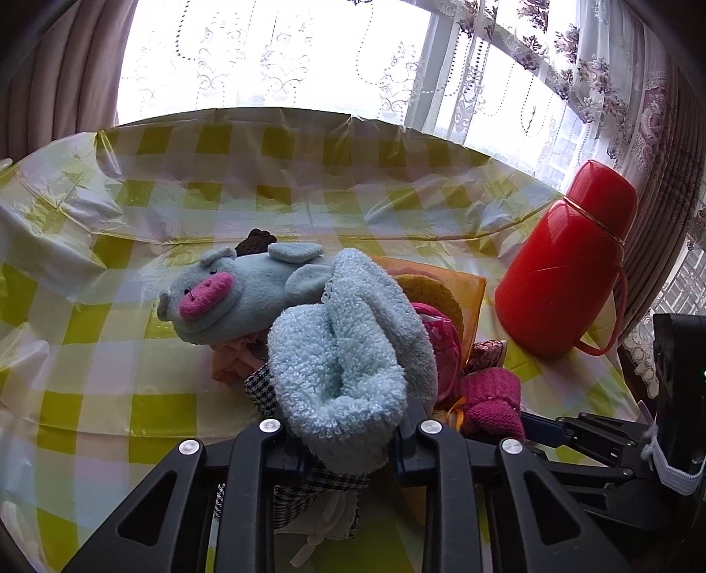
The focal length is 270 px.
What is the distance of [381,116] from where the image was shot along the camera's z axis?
21.37 inches

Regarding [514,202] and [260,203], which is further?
[514,202]

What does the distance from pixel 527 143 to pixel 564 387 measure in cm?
74.0

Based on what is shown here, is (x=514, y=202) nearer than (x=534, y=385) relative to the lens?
No

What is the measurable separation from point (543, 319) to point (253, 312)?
0.929 ft

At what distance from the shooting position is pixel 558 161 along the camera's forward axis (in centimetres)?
63.6

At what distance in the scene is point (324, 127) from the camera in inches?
16.36

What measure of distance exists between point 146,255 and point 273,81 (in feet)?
1.425

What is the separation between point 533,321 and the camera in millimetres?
250

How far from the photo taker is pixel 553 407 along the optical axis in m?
0.210

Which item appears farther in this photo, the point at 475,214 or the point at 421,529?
the point at 475,214

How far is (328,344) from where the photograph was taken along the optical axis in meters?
0.089

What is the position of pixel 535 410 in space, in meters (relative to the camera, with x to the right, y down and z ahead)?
(0.185, 0.105, 0.207)

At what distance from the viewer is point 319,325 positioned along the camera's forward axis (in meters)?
0.094

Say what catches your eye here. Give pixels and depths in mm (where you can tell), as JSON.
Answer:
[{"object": "red flask", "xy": [564, 264], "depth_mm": 210}, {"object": "light blue fluffy cloth", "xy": [344, 352], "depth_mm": 86}, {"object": "blue plush pig", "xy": [230, 295], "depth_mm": 153}, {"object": "checked table cover", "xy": [110, 352]}]

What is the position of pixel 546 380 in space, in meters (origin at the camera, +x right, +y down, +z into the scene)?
(0.222, 0.086, 0.238)

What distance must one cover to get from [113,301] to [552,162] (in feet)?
3.768

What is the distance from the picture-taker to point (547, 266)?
0.228m
